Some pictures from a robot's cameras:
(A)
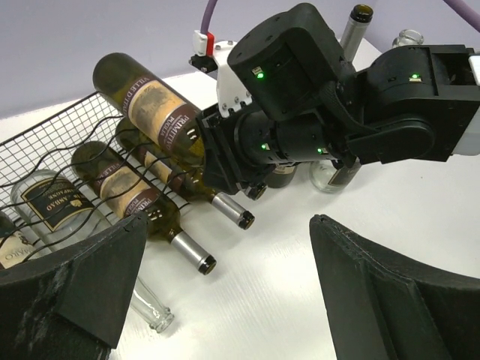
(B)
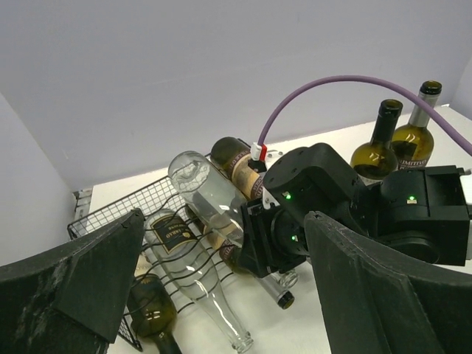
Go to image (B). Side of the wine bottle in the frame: left.
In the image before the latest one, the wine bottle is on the left.
